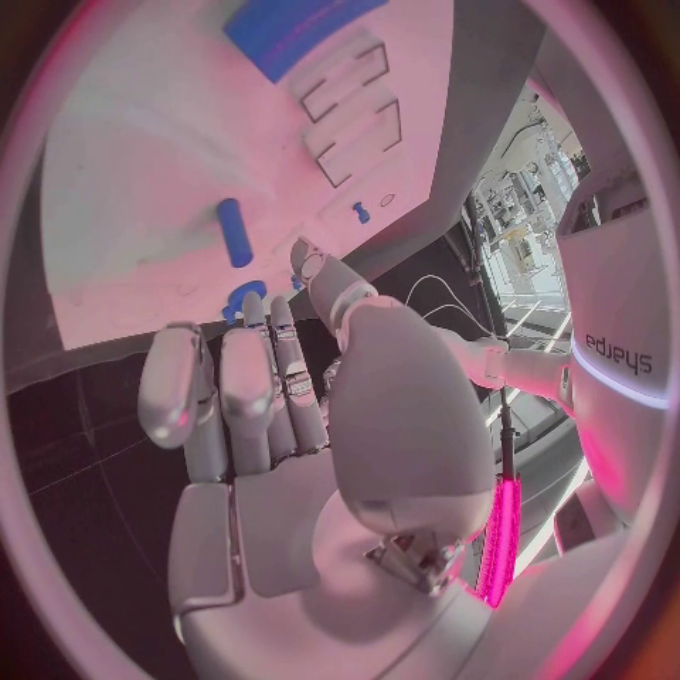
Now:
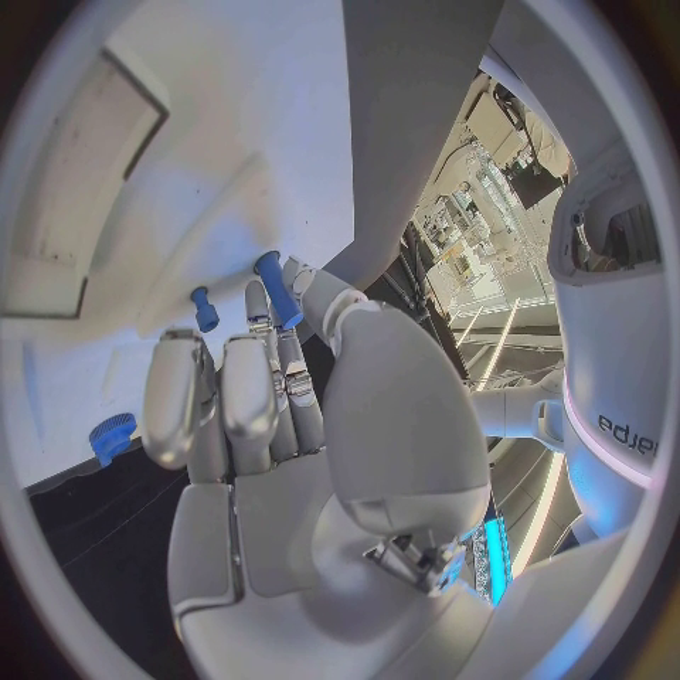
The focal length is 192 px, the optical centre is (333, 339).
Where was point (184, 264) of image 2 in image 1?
[356, 186]
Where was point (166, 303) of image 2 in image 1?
[337, 204]
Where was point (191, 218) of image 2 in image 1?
[370, 166]
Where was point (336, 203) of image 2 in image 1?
[424, 172]
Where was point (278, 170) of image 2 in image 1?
[405, 153]
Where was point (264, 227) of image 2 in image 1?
[390, 178]
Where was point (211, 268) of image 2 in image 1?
[363, 192]
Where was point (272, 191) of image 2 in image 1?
[399, 162]
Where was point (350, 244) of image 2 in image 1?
[424, 202]
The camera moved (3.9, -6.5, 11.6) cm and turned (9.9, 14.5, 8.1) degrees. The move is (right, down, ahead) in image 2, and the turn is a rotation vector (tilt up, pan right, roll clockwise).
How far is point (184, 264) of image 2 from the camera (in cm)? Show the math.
Same point in image 1: (356, 186)
Lens distortion: too large to triangulate
Depth ≈ 8.1 cm
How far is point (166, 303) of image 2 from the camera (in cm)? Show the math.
Same point in image 1: (337, 204)
Lens distortion: too large to triangulate
Depth ≈ 8.9 cm
